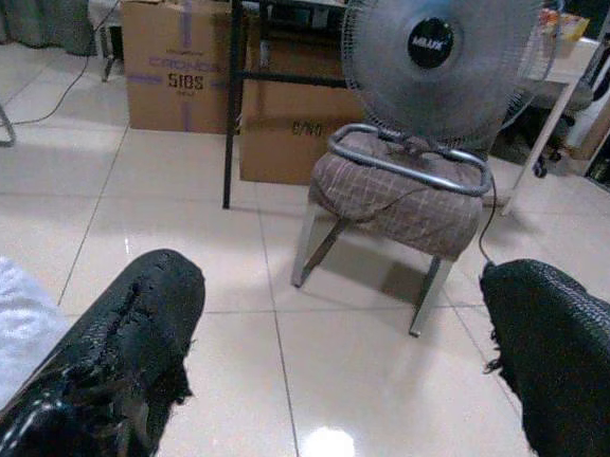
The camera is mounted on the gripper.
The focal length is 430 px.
Checking: how far is the point at (434, 86) from my camera right now, in centimeters? No need to be exact.
=> 93 cm
I'd like the distance from the camera to the point at (2, 299). In centimeters, please. No need to be exact.
=> 62 cm
How far is the point at (58, 312) from me, looking through this camera, in centimeters? No need to be exact.
=> 69 cm
Which is at less depth: the point at (197, 431) or the point at (432, 337)?
=> The point at (197, 431)
